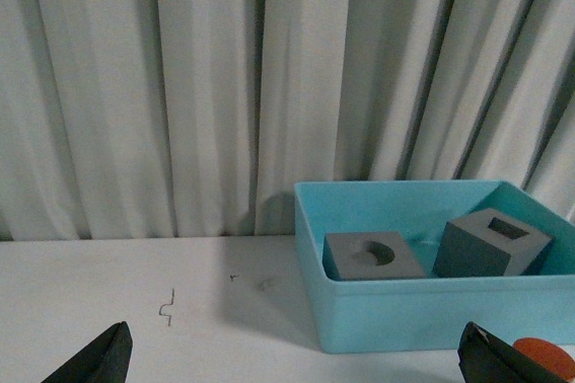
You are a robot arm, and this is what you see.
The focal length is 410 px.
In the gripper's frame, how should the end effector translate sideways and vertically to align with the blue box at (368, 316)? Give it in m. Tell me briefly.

You'd move 0.108 metres right and 0.194 metres down.

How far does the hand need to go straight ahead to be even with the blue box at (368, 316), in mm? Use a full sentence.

The forward offset of the blue box at (368, 316) from the gripper's fingertips along the tool axis is 231 millimetres.

